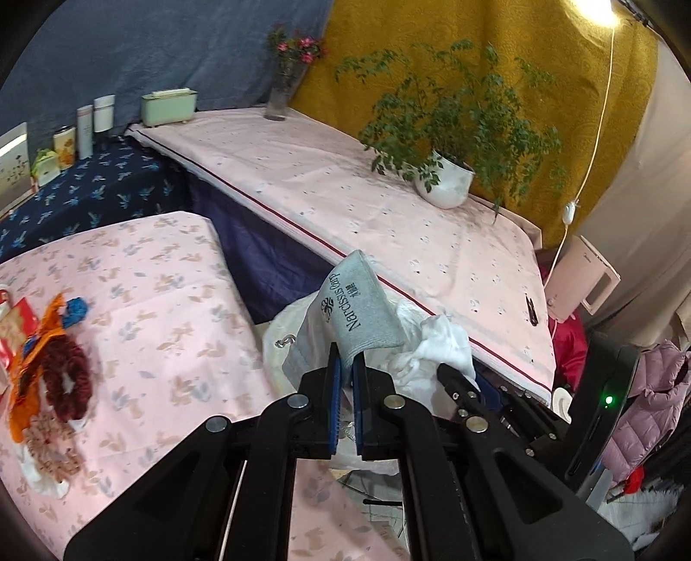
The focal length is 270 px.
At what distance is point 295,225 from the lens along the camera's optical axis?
441mm

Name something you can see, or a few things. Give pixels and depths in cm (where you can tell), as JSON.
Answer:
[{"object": "grey sock", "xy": [359, 311], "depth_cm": 13.8}, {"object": "pink floral cloth", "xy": [164, 294], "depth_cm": 29.0}, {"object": "white plastic bag", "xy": [285, 341]}, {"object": "dark red scrunchie", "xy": [67, 384]}]

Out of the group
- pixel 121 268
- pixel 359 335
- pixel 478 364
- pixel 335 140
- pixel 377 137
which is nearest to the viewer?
pixel 359 335

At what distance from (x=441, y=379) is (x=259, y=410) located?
0.179 meters

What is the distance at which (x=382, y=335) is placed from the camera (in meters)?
0.128

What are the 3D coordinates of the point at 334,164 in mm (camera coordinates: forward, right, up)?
(688, -34, 321)

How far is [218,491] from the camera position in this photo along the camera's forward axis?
1.76 inches

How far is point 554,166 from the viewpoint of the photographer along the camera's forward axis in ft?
1.610

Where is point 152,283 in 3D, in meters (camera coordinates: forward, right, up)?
(0.293, -0.265, -0.004)

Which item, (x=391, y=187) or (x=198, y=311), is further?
(x=391, y=187)

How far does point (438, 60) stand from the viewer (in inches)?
24.56

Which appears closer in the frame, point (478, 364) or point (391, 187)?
point (478, 364)

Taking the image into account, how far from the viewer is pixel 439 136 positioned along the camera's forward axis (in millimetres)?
647

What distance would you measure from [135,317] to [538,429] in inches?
16.55

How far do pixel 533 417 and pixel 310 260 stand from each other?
1.938 ft

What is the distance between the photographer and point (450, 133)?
0.641 meters

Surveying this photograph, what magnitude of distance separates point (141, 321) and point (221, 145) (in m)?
0.547

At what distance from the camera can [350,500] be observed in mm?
198
